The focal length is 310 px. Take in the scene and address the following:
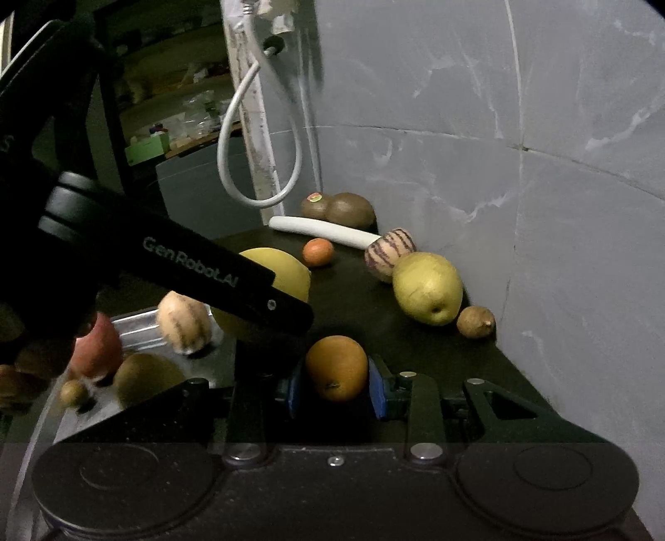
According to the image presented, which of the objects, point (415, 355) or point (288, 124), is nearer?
point (415, 355)

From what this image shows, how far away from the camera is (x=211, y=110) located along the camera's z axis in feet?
5.248

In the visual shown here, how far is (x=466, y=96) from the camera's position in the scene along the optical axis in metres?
0.170

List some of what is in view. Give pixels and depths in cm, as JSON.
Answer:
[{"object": "orange", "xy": [336, 366], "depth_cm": 13.4}]

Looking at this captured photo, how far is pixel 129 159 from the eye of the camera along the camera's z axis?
1.463m

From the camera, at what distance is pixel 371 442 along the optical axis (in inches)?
6.56

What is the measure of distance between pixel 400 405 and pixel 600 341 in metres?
0.122

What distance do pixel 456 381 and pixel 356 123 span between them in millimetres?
341

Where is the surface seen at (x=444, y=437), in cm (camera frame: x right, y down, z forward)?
(2.4, 3.4, 6.1)

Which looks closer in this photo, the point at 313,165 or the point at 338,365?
the point at 338,365

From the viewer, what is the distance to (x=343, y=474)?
0.049m

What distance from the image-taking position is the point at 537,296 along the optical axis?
16.5cm

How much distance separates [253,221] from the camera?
1117mm

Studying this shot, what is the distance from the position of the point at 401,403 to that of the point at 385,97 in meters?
0.299

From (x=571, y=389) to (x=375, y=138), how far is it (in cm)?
32.3

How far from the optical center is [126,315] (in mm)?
293

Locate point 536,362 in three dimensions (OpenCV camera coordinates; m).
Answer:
(0.137, 0.052, 0.176)

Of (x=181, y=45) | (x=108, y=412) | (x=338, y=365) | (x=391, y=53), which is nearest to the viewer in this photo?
(x=338, y=365)
